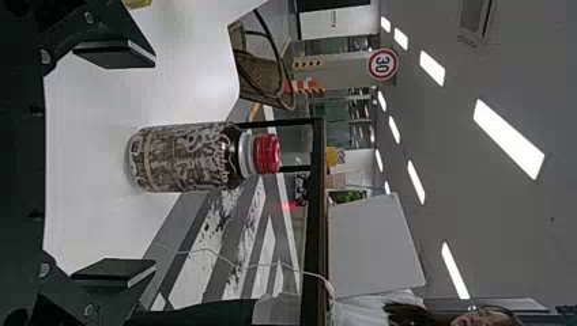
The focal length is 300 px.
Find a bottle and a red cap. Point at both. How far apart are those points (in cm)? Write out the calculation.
Bottle: at (199, 156), depth ≈ 25.1 cm
Red cap: at (267, 146), depth ≈ 26.6 cm
Gap across the image ≈ 5.7 cm
Depth gap = 26.6 − 25.1 = 1.5 cm
Straight-line distance = √(gap across the image² + depth gap²) = √(5.7² + 1.5²) = 5.9 cm
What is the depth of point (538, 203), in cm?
253.3
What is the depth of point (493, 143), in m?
3.189
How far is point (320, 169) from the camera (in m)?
1.182
